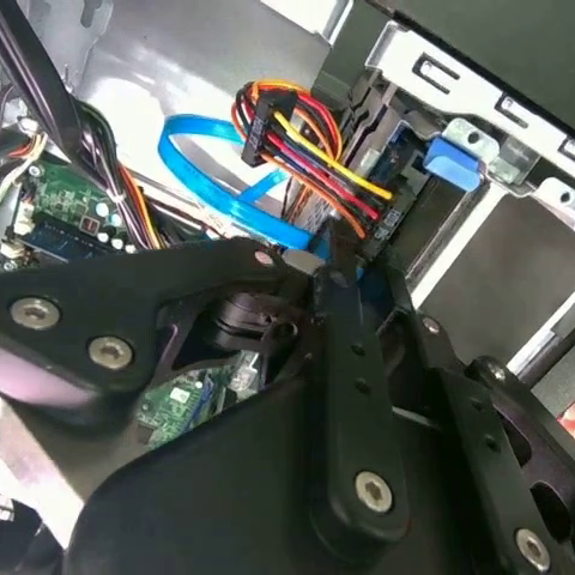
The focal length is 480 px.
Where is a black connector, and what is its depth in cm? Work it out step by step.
Pixel: (283, 101)
Edges: (247, 163), (283, 91)
Span in the image = sqrt((283 - 247)^2 + (163 - 91)^2) = 80 px
Actual span: about 2.5 cm
Distance from the camera = focal length * actual span / span in the image = 480 * 2.5 / 80 = 15.0 cm
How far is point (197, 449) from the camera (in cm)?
6.5
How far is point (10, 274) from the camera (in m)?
0.071
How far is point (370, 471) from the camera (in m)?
0.065
